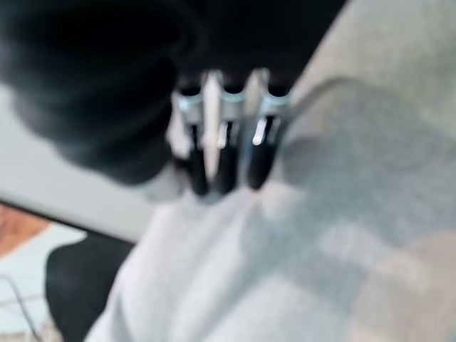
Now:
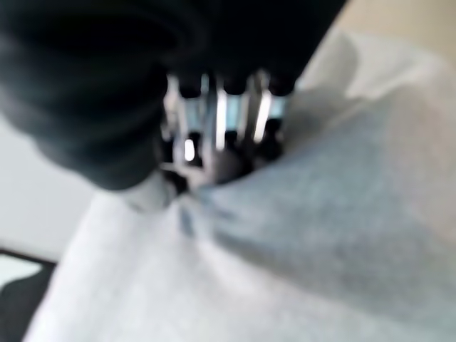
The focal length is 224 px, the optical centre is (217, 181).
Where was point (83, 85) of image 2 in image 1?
on the gripper
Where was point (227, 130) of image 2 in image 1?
moved
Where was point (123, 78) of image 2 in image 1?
on the gripper
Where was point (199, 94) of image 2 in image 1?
moved
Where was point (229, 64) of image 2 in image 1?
on the gripper
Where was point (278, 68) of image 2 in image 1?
on the gripper
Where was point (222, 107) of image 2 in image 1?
moved
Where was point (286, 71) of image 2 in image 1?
on the gripper
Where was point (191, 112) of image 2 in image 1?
moved
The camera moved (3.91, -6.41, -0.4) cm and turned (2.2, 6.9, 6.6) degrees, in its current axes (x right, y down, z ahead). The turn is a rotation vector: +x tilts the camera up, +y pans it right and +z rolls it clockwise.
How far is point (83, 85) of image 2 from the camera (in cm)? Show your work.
In image 1: it moves with the camera, so can't triangulate
Depth: about 5.3 cm
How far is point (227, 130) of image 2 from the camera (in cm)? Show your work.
In image 1: it moved, so can't triangulate
Depth: about 10.6 cm
